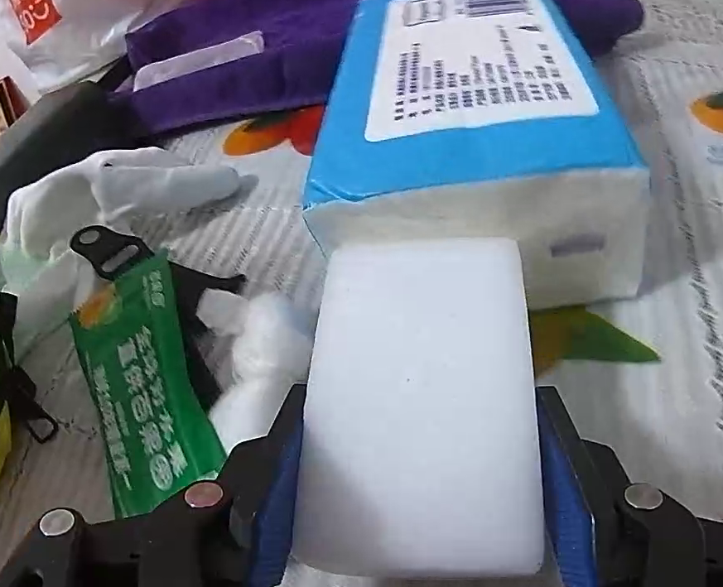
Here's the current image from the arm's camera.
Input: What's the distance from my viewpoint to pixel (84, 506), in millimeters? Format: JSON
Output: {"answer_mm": 151}
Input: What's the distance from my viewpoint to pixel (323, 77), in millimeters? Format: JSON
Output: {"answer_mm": 259}
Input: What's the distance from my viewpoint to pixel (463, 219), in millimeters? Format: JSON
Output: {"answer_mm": 123}
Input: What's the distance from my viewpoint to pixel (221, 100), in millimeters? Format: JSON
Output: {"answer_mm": 277}
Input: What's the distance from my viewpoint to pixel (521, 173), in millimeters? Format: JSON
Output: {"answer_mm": 112}
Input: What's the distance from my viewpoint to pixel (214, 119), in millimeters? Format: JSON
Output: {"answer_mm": 298}
